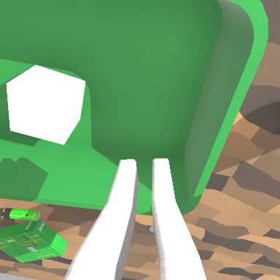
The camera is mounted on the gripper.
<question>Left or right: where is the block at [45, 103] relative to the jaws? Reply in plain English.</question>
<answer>Left!</answer>
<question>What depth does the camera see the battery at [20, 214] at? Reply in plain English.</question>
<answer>Roughly 12.6 inches.</answer>
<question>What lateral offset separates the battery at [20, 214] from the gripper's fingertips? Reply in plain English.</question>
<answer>Looks like 7.9 inches to the left.</answer>
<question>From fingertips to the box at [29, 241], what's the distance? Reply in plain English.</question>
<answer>13.5 inches from the fingertips.</answer>
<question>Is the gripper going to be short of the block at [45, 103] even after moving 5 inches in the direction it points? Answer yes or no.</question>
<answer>No</answer>
